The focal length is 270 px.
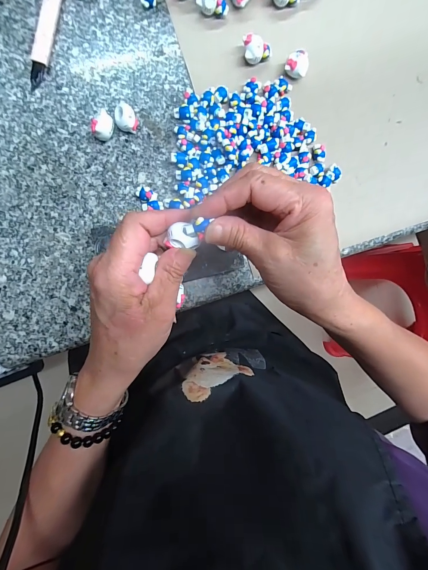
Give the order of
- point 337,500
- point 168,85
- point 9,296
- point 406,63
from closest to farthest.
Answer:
point 337,500 → point 9,296 → point 168,85 → point 406,63

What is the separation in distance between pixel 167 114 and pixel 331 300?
274mm

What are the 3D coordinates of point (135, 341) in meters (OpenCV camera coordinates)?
(-0.054, 0.039, 0.189)

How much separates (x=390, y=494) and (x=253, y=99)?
14.71 inches

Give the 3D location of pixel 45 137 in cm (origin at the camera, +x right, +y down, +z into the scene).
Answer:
(-17.9, -15.7, 29.1)

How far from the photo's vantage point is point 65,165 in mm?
294

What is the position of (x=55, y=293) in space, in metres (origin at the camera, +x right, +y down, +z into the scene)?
(-0.167, 0.009, 0.288)

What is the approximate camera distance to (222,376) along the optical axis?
0.790ft

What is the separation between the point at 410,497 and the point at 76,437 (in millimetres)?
228

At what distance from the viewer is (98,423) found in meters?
0.213

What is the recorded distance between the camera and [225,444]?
198 millimetres

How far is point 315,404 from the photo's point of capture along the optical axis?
0.218 meters

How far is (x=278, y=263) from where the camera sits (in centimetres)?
17.4

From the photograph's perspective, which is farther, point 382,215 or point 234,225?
point 382,215

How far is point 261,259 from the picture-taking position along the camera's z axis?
179 mm

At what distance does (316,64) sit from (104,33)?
251 millimetres

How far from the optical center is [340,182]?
0.338 meters

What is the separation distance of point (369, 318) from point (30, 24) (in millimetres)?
442

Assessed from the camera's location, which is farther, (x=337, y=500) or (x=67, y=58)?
(x=67, y=58)

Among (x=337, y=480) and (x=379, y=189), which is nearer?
(x=337, y=480)

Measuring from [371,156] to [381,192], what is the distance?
0.047 m

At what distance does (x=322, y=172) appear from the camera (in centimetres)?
32.4

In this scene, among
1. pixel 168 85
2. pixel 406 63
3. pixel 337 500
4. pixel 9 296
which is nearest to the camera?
pixel 337 500
